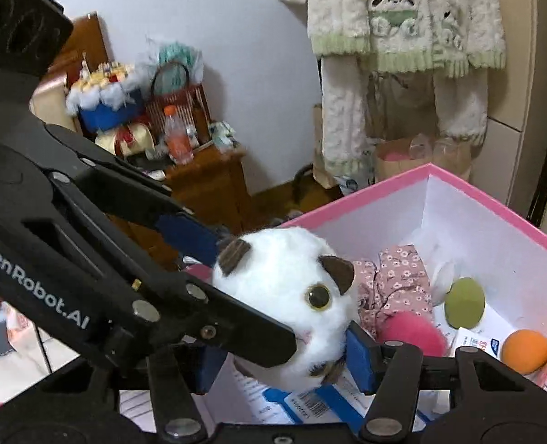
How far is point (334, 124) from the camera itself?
33.63 inches

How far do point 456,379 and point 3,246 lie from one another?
0.120 meters

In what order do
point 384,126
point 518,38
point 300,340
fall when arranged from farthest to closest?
point 384,126 > point 518,38 > point 300,340

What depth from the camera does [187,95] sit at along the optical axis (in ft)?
3.626

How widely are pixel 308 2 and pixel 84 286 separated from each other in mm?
776

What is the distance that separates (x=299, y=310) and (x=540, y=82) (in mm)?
1112

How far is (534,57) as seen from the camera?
0.688 meters

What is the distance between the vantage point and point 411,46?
68.3 cm

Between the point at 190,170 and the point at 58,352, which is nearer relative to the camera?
the point at 58,352

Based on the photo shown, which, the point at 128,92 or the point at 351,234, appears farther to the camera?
the point at 128,92

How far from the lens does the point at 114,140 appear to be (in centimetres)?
96.4

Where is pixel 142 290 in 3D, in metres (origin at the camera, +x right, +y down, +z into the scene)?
(-0.036, 0.018, 0.088)

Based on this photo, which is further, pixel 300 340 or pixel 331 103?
pixel 331 103

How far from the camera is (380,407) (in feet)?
0.196

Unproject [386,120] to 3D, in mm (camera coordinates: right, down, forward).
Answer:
(469, -433, 1341)

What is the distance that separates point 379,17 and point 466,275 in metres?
0.628

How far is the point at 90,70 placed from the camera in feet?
3.078

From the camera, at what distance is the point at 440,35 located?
0.696 metres

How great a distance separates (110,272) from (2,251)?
2.9cm

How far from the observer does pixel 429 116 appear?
1.145 m

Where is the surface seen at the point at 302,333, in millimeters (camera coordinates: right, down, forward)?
(11, 43, 127)

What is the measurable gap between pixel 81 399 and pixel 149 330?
0.080 feet

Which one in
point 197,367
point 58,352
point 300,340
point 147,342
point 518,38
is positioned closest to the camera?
point 147,342
